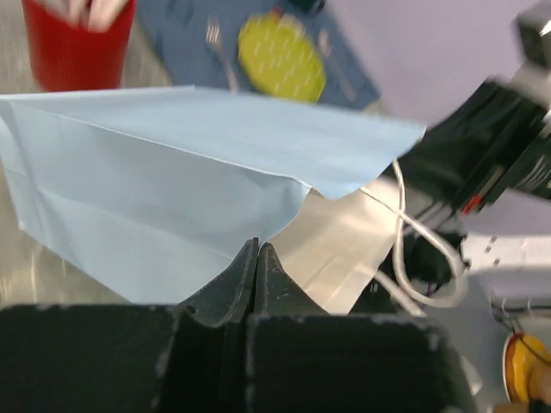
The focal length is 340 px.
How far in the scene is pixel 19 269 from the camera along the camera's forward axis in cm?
36.8

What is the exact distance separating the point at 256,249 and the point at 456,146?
0.721 ft

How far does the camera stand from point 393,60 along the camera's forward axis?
0.806 m

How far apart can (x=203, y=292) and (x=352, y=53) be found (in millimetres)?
854

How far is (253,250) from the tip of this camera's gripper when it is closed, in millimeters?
22

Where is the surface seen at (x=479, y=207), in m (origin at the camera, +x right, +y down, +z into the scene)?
(0.173, -0.001, 0.282)

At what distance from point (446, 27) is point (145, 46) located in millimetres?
599

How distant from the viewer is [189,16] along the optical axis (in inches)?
22.94

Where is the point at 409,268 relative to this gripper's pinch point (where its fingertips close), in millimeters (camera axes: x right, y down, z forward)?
(248, 89, 452)

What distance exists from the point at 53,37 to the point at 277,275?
1.265 ft

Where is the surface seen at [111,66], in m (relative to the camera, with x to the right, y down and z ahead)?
(-0.199, -0.174, 0.408)

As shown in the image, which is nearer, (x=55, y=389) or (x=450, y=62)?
(x=55, y=389)

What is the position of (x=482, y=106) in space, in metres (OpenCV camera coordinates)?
(0.165, -0.081, 0.265)

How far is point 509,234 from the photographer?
2.496 feet

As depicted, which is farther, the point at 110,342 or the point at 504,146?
the point at 504,146

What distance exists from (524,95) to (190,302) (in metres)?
0.286

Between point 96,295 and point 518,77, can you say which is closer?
point 518,77

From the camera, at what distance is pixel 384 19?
784 millimetres

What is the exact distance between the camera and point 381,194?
30.2 centimetres

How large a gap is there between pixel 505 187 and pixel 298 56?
0.538m

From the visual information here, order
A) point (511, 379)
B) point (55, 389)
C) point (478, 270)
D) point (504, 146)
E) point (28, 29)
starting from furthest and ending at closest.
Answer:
point (511, 379), point (478, 270), point (28, 29), point (504, 146), point (55, 389)

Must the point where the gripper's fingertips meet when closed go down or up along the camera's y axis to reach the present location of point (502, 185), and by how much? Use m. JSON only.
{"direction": "up", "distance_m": 0.036}

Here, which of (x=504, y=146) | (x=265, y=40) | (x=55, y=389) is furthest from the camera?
(x=265, y=40)

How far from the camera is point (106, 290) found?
40.6cm

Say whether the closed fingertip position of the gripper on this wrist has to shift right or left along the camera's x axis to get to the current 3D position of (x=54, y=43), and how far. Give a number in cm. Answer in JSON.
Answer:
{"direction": "left", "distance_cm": 22.5}

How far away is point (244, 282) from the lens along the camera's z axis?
96 millimetres

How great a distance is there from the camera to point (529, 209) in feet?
2.336
